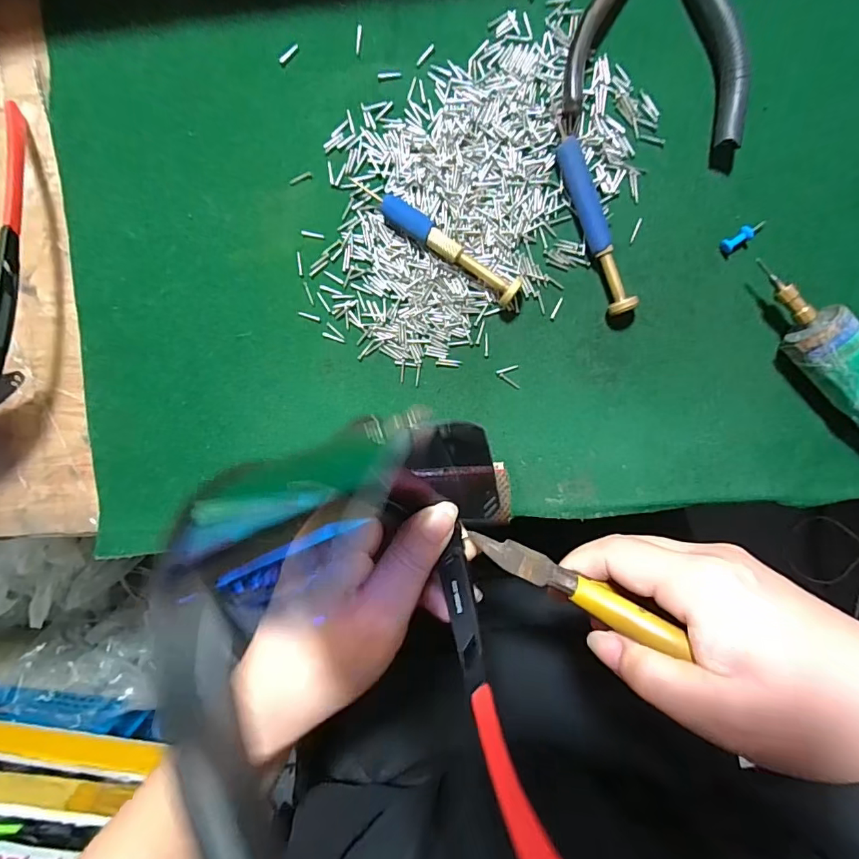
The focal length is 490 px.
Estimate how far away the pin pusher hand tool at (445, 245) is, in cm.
24.1
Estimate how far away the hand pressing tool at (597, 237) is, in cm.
24.0
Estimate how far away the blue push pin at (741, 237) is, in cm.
24.0
